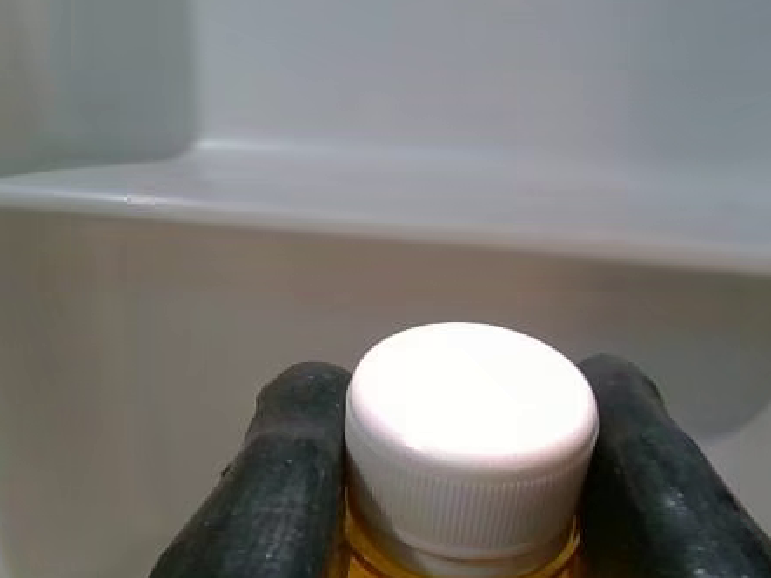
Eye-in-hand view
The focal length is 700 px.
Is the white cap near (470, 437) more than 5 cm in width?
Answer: no
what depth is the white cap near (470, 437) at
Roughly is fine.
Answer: about 7 cm
